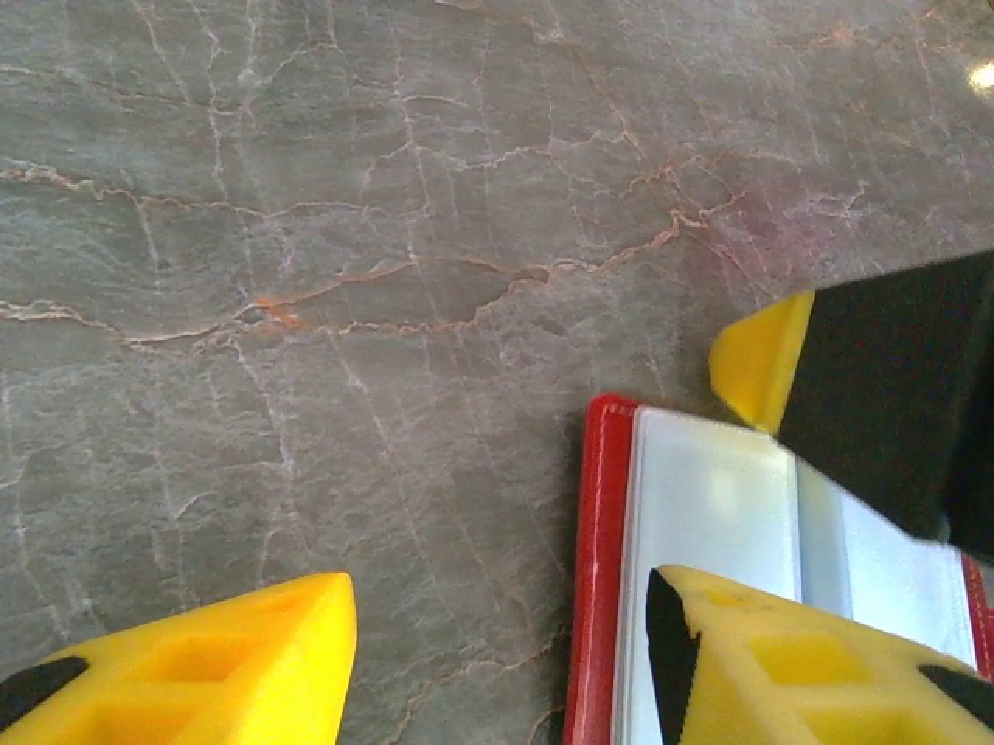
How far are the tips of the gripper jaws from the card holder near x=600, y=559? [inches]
1.9 in
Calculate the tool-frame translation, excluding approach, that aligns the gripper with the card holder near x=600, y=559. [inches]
0.9 in to the right, 1.0 in down
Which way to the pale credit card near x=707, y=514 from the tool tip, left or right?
Right
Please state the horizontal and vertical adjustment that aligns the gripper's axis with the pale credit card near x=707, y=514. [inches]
2.0 in to the right, 1.0 in down
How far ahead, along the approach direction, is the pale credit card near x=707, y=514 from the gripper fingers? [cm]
5.1 cm
